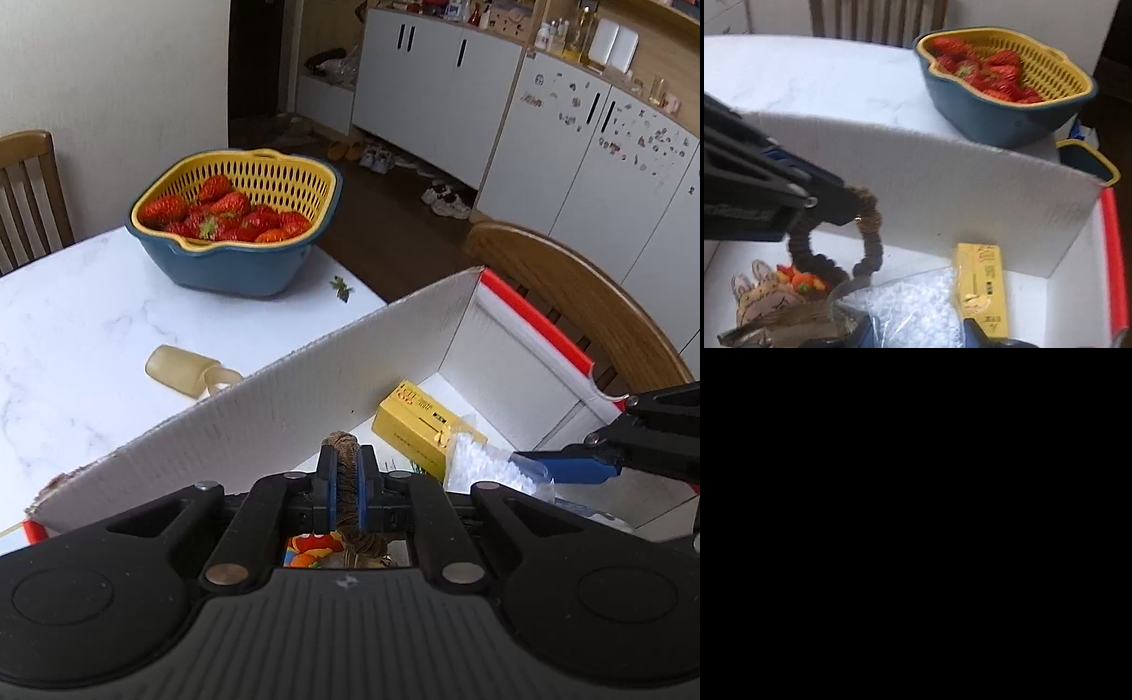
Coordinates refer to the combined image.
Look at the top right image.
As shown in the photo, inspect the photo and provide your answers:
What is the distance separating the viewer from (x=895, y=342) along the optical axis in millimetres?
131

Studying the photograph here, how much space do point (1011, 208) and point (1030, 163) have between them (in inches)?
1.50

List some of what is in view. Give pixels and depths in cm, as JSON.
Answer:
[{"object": "cardboard box", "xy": [909, 181], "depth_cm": 23.4}, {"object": "plastic bag", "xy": [915, 323], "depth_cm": 13.6}]

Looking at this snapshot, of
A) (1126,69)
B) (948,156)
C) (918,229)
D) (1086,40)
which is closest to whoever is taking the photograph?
(948,156)

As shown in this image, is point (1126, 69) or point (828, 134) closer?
point (828, 134)

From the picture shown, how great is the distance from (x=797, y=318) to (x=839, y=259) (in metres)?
0.076

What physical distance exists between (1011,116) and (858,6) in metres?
0.996

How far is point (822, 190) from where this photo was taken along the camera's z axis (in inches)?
6.37

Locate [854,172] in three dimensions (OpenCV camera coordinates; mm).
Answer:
(-42, -2, 239)

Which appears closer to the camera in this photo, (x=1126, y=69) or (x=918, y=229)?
(x=918, y=229)

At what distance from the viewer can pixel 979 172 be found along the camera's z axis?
0.715ft

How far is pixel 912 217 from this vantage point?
0.255m

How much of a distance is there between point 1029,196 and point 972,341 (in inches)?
5.17

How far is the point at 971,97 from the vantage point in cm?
32.5

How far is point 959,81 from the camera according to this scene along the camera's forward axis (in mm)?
324

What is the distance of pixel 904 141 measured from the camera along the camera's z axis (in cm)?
21.6

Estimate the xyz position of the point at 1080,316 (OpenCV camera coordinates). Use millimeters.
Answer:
(94, 78, 180)

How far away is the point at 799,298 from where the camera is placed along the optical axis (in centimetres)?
21.2
